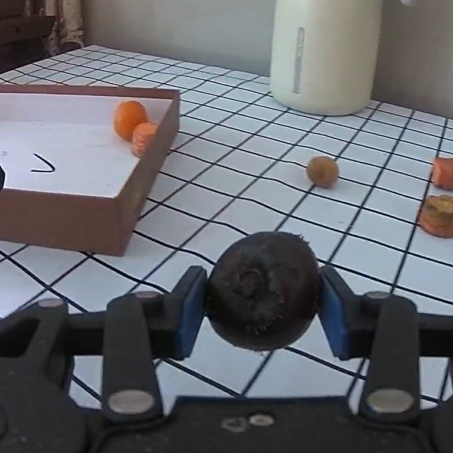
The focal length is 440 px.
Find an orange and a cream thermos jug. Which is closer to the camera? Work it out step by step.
Orange: pixel (130, 114), depth ≈ 41.8 cm
Cream thermos jug: pixel (327, 26), depth ≈ 47.8 cm
Depths: 41.8 < 47.8
Answer: orange
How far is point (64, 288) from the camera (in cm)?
25.1
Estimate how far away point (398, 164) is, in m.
0.430
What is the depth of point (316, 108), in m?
0.524
